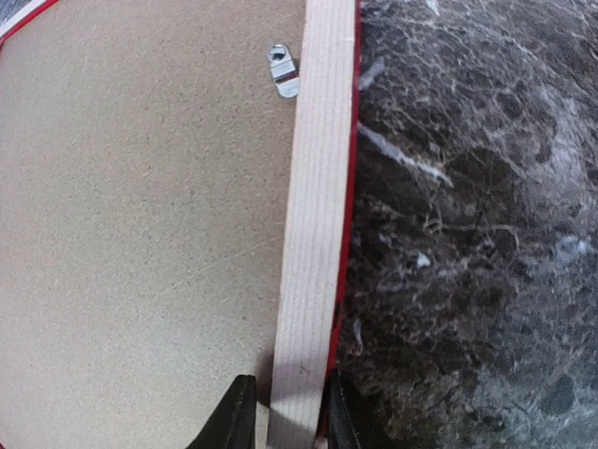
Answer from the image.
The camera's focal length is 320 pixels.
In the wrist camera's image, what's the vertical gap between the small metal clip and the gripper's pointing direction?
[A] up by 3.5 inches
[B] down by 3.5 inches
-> A
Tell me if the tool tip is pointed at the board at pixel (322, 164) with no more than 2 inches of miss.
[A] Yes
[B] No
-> B
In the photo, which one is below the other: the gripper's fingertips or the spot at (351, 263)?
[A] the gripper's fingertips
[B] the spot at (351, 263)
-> A
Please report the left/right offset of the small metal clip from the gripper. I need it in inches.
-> left by 0.1 inches
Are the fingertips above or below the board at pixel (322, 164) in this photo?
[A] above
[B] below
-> B
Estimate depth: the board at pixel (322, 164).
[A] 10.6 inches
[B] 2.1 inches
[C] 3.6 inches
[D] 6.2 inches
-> C
